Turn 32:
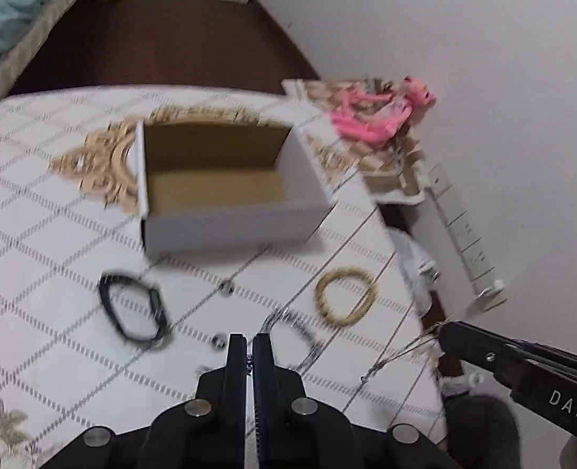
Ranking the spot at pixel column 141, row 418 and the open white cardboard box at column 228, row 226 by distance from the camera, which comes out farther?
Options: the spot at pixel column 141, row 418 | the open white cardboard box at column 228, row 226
the open white cardboard box at column 228, row 226

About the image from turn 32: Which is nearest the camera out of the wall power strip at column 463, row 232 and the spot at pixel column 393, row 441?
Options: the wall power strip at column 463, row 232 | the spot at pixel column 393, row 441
the spot at pixel column 393, row 441

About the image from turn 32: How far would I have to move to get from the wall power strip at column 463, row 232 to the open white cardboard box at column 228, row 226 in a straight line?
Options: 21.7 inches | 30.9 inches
30.9 inches

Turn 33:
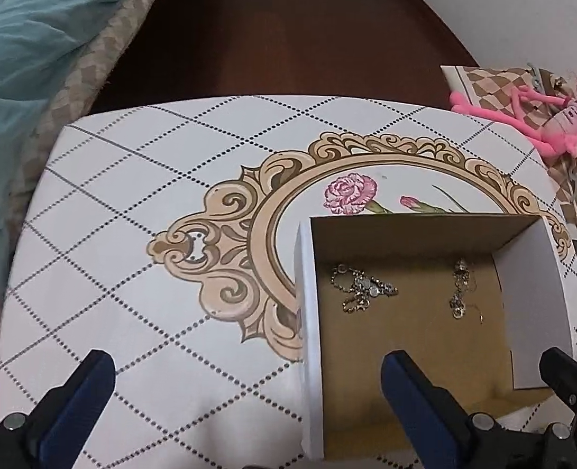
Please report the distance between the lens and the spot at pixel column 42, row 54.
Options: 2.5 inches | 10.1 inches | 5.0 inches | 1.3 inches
10.1 inches

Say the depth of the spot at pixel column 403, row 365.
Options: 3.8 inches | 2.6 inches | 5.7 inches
3.8 inches

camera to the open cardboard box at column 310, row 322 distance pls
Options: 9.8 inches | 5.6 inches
5.6 inches

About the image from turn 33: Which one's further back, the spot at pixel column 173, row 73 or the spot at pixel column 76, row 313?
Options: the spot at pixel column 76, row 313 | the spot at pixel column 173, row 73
the spot at pixel column 173, row 73

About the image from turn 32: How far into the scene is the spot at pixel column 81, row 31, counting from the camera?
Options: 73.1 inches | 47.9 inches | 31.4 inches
47.9 inches

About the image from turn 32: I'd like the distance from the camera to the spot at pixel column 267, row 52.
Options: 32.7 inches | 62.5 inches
62.5 inches

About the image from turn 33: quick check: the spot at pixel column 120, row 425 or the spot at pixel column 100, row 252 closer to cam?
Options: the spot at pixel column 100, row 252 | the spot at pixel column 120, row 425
the spot at pixel column 120, row 425

